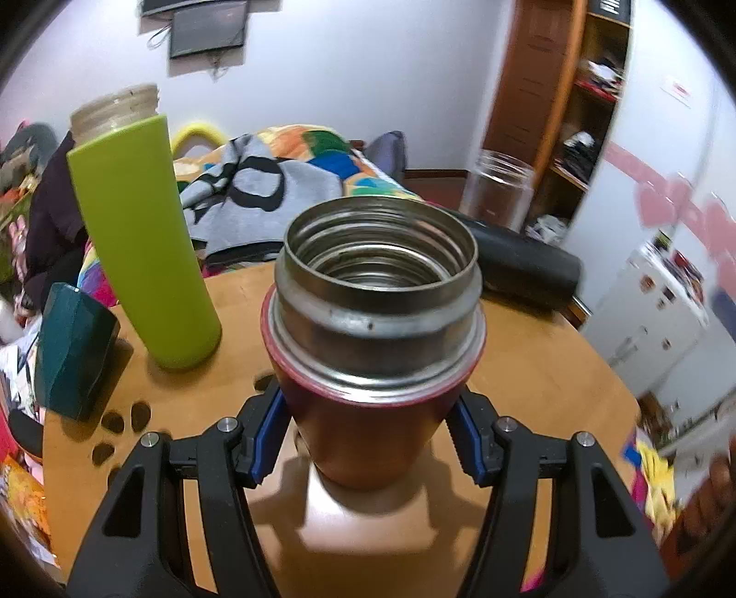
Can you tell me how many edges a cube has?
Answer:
Twelve edges.
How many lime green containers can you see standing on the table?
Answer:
There is one lime green container standing on the table.
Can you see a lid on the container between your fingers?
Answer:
No, its top is open.
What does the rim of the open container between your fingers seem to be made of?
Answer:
Shiny metal, probably steel.
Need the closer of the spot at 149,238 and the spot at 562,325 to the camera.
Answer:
the spot at 149,238
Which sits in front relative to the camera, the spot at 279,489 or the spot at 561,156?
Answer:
the spot at 279,489
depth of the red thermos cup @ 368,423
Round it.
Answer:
0.06 m
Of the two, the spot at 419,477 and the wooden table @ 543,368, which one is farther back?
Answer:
the wooden table @ 543,368
